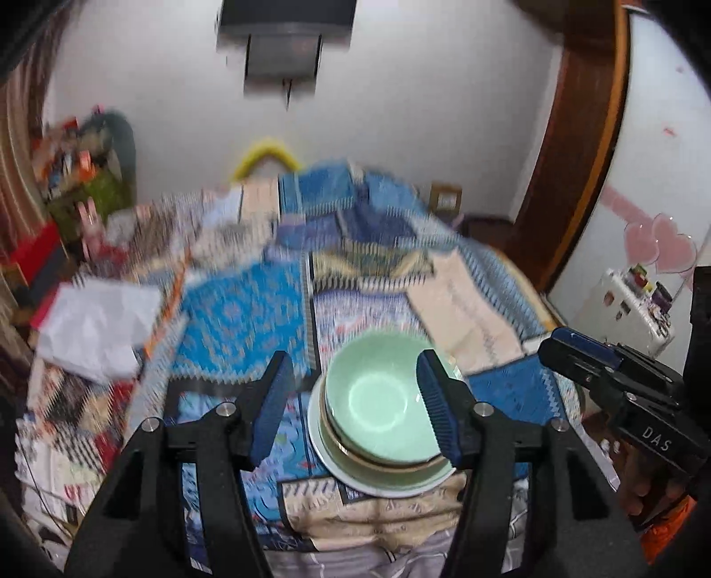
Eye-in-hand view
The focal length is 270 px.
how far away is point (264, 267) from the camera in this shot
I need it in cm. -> 48.6
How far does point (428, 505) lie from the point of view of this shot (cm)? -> 20.8
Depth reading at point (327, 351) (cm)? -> 35.2
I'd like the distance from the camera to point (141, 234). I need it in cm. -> 75.0
